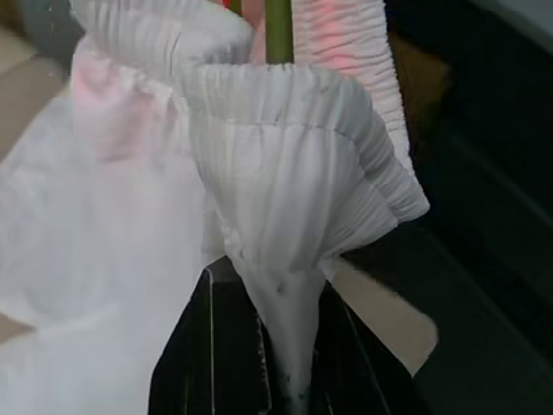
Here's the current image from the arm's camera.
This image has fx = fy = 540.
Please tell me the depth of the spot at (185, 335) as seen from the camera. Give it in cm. I'd say 6.6 centimetres.
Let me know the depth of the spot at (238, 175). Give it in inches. 2.6 inches from the camera.
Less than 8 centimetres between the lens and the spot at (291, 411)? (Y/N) Y.
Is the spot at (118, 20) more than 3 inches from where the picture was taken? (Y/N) Y.
